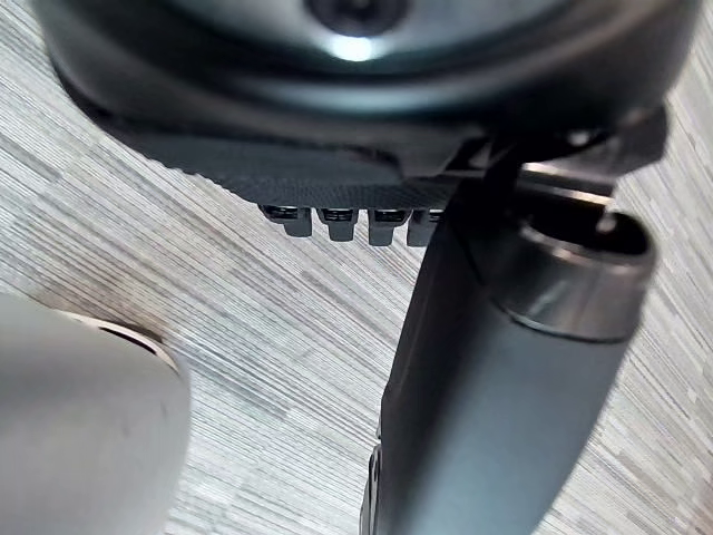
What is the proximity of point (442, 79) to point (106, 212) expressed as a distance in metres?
0.593

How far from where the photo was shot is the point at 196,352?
1.757ft

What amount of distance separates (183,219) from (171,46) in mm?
552

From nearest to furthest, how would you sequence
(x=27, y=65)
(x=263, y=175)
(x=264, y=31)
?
1. (x=264, y=31)
2. (x=263, y=175)
3. (x=27, y=65)

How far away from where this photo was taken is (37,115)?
448mm

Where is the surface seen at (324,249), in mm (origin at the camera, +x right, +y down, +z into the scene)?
(-84, -65, 602)

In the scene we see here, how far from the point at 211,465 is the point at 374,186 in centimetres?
64.2

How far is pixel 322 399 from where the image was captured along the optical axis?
0.619 meters

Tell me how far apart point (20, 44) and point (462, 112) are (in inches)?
27.56

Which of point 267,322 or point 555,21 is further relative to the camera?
point 267,322

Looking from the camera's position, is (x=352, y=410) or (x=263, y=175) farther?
(x=352, y=410)

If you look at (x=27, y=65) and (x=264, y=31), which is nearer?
(x=264, y=31)

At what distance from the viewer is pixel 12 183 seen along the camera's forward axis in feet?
1.446

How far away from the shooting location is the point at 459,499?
0.207 ft

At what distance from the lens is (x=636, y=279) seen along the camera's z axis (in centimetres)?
4.2

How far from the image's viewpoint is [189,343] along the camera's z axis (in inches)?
20.91

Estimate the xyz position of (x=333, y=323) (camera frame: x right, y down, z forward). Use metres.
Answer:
(-0.069, 0.073, 0.616)

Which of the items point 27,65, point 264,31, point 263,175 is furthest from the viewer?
point 27,65

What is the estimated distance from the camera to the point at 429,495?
65 millimetres

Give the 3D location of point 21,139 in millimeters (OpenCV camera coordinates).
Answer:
(-477, -198, 441)

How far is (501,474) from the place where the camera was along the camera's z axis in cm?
5.8

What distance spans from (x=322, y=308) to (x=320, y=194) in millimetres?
541

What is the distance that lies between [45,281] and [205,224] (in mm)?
224
